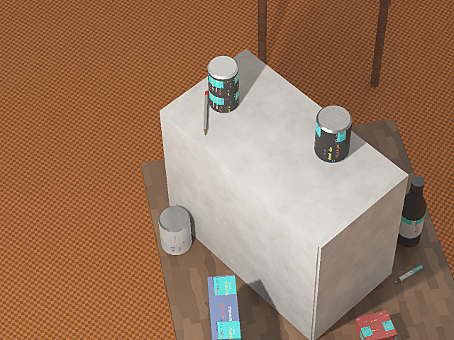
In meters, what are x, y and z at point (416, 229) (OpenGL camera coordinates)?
(0.444, -0.141, -2.789)

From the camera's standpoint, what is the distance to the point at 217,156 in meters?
2.524

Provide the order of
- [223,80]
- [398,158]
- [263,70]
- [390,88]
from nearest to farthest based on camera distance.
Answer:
[223,80] < [263,70] < [398,158] < [390,88]

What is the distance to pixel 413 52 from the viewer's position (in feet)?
13.257

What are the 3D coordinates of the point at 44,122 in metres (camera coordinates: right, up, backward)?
(-0.599, 0.157, -3.895)

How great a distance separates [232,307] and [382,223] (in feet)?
1.214

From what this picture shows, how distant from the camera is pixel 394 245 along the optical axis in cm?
269.6

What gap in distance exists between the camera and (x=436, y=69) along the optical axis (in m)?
3.994

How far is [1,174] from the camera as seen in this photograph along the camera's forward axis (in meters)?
3.773

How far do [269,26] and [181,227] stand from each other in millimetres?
1521

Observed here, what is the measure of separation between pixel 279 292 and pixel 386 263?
26.1cm

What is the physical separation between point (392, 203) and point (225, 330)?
44.4 cm

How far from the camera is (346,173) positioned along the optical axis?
8.171 ft

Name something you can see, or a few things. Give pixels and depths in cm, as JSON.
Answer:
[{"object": "can", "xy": [333, 134], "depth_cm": 242.3}, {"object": "bottle", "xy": [413, 214], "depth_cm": 273.6}]

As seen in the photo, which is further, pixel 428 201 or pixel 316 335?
pixel 428 201

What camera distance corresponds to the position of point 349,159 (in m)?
2.512

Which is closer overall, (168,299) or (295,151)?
(295,151)

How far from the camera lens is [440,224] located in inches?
142.76
